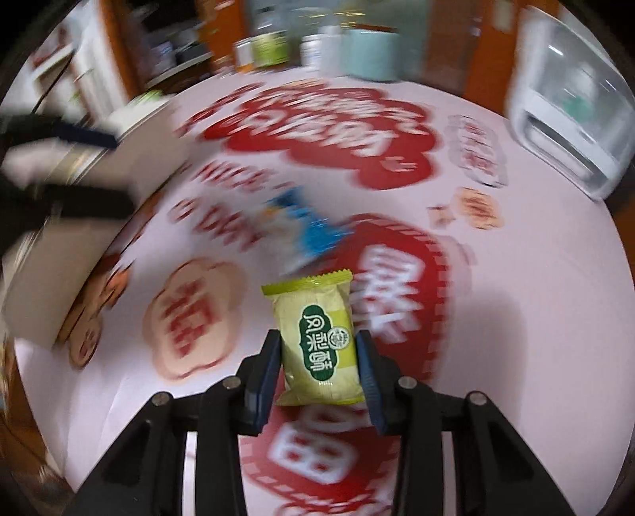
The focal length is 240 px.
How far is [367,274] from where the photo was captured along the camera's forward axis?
0.163 meters

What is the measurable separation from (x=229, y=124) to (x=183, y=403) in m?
0.356

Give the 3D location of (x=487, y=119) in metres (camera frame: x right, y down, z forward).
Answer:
(0.330, -0.301, 0.316)

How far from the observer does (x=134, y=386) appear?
125mm

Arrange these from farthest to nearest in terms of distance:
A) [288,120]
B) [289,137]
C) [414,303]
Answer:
1. [288,120]
2. [289,137]
3. [414,303]

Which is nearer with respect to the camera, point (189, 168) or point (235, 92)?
point (189, 168)

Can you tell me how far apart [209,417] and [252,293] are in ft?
0.343

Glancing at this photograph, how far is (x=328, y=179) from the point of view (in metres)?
0.213

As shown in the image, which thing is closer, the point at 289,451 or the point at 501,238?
the point at 289,451

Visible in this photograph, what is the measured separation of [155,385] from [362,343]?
143 millimetres

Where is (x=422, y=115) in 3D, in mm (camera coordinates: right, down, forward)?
(162, -246, 294)

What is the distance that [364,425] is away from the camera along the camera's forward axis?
117 mm

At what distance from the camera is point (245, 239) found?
182mm

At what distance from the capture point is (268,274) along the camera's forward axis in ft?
0.545

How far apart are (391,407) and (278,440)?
0.083 meters

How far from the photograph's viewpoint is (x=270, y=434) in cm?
11.6

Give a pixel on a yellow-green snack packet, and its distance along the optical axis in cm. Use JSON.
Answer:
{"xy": [317, 341], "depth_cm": 11.2}

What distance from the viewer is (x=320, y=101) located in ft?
1.035
